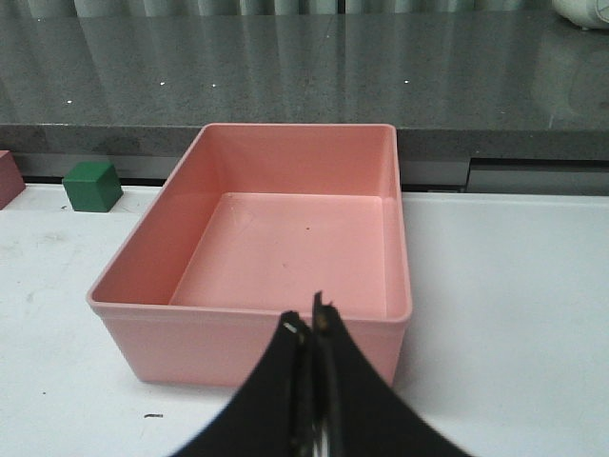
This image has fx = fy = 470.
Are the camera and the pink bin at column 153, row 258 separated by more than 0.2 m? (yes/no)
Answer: Yes.
